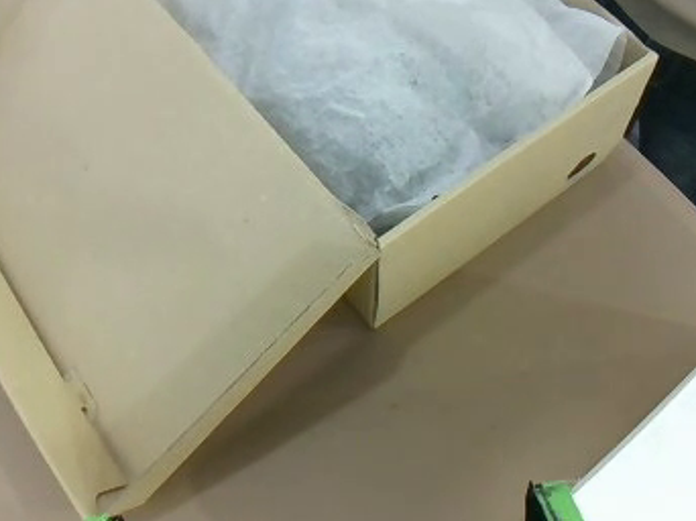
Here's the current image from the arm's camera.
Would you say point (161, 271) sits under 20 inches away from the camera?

yes

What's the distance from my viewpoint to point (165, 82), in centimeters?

about 40.6 centimeters

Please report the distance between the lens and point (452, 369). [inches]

about 17.3 inches

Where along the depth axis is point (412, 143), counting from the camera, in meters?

about 0.409 meters

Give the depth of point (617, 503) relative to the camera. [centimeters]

about 27.2 centimeters

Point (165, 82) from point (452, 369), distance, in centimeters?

about 24.0 centimeters

